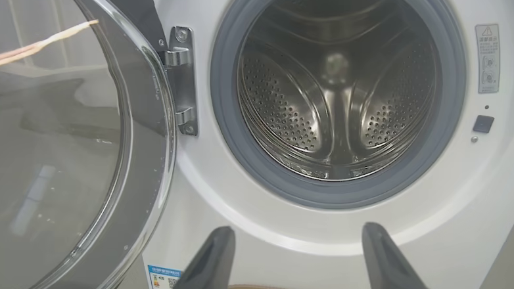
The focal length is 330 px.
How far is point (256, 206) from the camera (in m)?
0.50
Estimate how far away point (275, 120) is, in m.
0.47
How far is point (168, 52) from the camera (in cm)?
37.1
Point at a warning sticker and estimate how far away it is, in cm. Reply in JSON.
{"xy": [486, 30], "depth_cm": 36.1}
